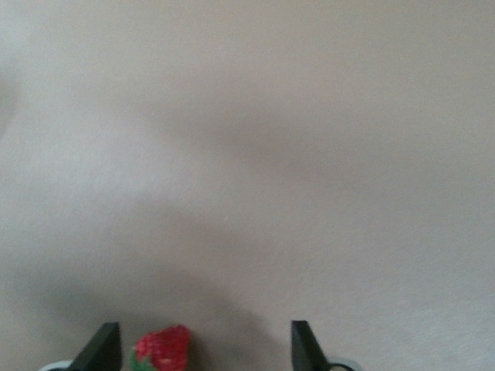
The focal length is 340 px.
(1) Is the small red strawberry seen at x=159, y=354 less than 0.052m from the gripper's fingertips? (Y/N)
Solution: Y
